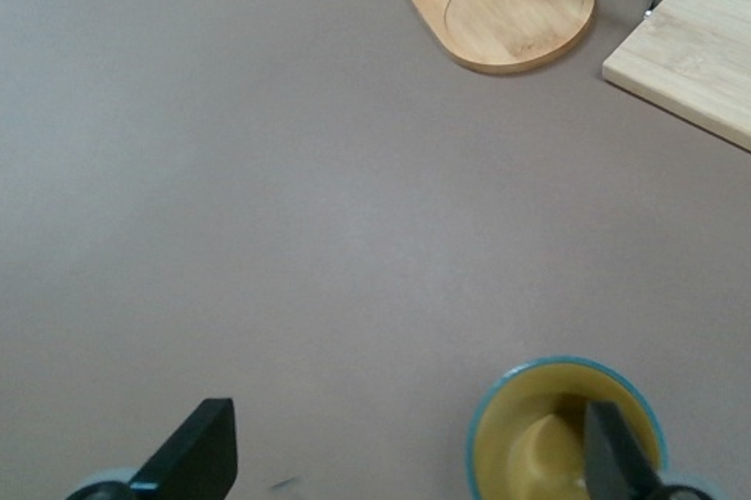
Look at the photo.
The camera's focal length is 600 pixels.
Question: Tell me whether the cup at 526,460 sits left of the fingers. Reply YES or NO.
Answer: NO

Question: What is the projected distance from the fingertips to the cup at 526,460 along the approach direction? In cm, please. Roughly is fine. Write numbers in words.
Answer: ten centimetres

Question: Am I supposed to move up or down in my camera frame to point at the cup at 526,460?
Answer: down

